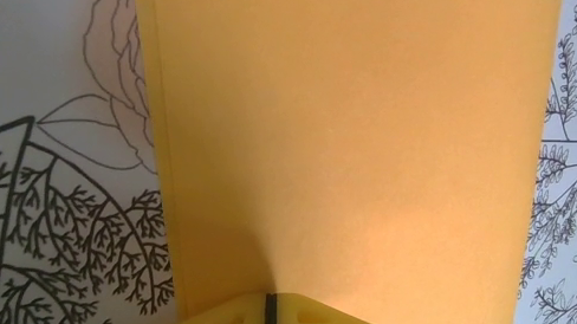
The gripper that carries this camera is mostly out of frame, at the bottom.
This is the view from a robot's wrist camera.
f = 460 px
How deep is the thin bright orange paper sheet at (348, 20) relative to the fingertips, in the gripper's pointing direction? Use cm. I'd say 1.6 cm.
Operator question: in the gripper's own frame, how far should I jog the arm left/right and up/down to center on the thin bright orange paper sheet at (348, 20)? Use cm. The gripper should go 1.4 cm to the right and 5.6 cm up.
